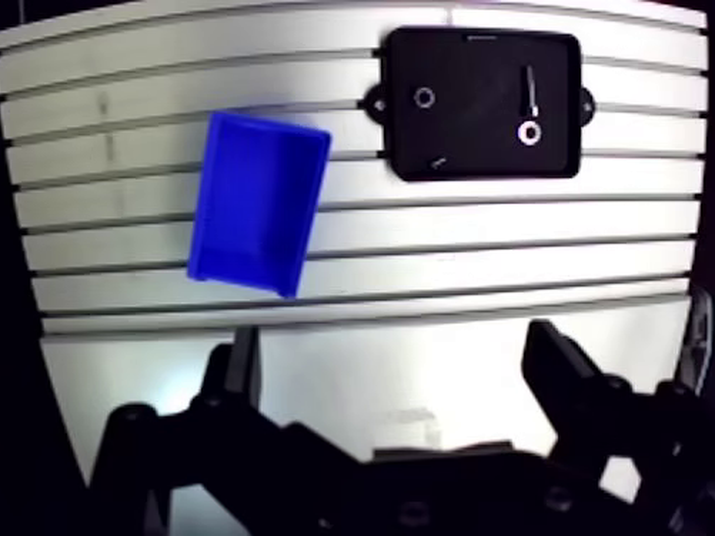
line length the point at 116,116 to the flat black plastic tray at 475,161: 36.0 centimeters
lens-to-rectangular blue plastic bin at 259,200 distance: 53.0 centimeters
foreground pick, the point at 427,290 vs the point at 260,99: The point at 260,99
the flat black plastic tray at 475,161 distance from viewpoint: 53.4 centimeters
camera range to the point at 567,275: 59.4 centimeters
estimated depth of the point at 116,116: 48.7 centimeters
distance between the rectangular blue plastic bin at 259,200 and the point at 427,290: 20.0 centimeters
the point at 62,168 z-depth: 49.8 centimeters
